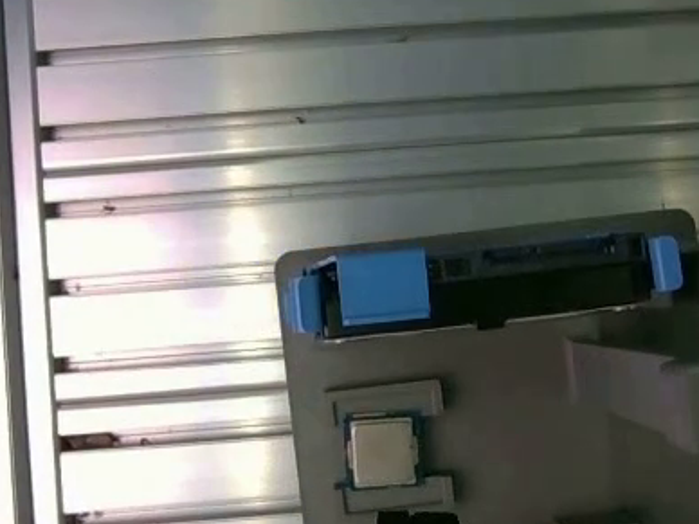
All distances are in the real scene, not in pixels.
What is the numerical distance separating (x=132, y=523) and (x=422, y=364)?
6.65 inches

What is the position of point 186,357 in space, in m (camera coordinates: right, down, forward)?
(-0.083, 0.049, 0.367)

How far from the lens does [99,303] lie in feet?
1.207

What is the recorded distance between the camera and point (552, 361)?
0.358 metres

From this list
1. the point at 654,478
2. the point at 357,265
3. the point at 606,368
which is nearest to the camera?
the point at 357,265

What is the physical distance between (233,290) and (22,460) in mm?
138

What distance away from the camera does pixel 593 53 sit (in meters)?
0.374

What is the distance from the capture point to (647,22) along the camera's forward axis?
37.5 centimetres

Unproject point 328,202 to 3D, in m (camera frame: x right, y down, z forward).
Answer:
(-0.010, -0.031, 0.370)

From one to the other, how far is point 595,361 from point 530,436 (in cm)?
5.8

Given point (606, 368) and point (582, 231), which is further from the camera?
point (582, 231)

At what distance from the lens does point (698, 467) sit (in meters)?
0.357

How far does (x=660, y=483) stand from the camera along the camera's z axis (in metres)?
0.356

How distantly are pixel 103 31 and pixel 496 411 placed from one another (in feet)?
0.924

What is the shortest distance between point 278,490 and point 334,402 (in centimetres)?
5.8

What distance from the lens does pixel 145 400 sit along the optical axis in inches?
14.41

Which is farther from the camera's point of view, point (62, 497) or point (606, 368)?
point (62, 497)

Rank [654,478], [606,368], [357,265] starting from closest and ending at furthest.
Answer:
[357,265] < [606,368] < [654,478]

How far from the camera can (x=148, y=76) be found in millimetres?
375

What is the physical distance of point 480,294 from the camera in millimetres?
213

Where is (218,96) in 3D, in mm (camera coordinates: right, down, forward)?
(-68, -86, 374)
